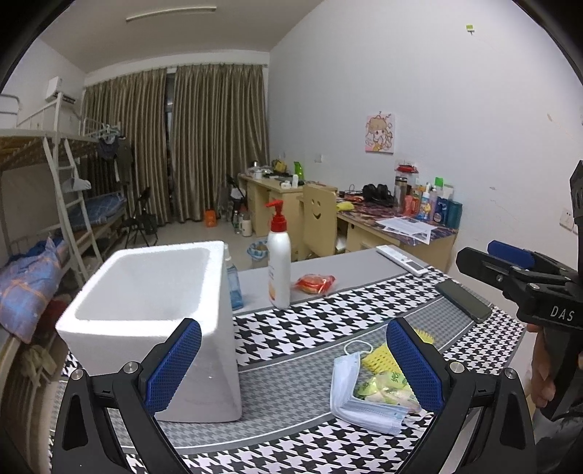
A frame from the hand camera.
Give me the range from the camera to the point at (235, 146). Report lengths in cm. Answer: 334.5cm.
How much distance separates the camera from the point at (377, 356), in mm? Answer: 291mm.
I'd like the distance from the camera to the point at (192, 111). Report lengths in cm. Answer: 279.0cm.
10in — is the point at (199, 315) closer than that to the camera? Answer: Yes.
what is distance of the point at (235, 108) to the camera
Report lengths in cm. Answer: 307.1cm.
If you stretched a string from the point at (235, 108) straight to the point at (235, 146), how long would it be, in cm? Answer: 67.4cm.
